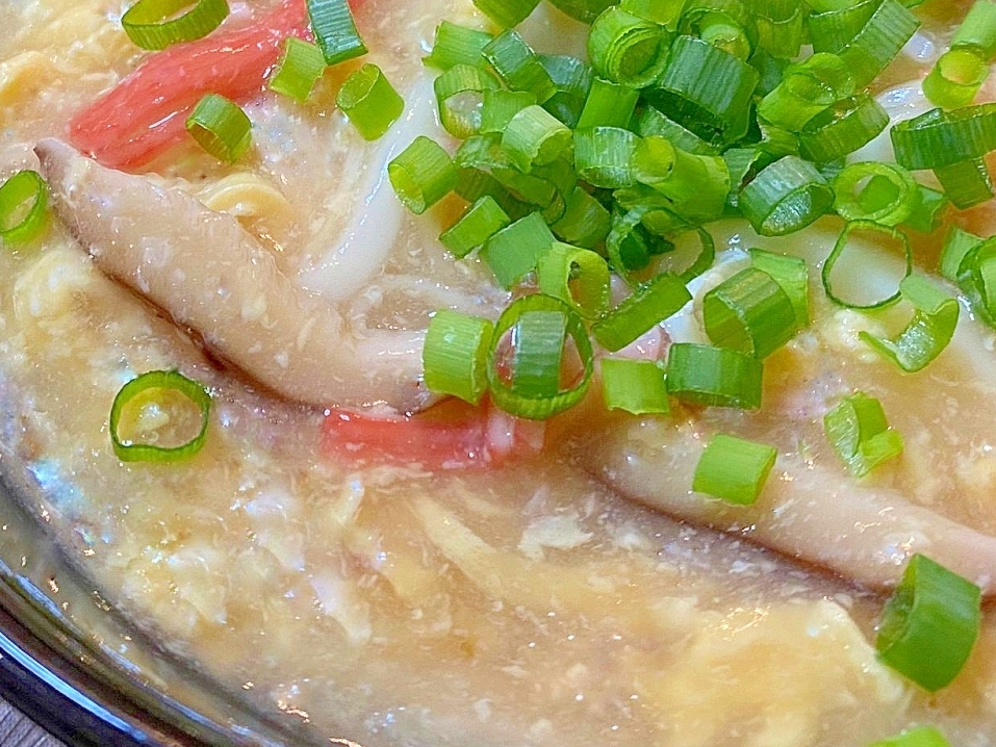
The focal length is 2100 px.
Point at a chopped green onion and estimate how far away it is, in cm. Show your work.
Location: (928, 624)
Edges: (918, 683), (939, 564)
Size in pixels = √((939 - 918)² + (683 - 564)²) = 121 px
Physical size ≈ 1.1 cm
Distance from the camera = focal length · physical size / size in pixels = 2100 · 1.1 / 121 = 19.1 cm
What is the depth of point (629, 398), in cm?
20.5
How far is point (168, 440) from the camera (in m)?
0.22
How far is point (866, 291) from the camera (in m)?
0.22
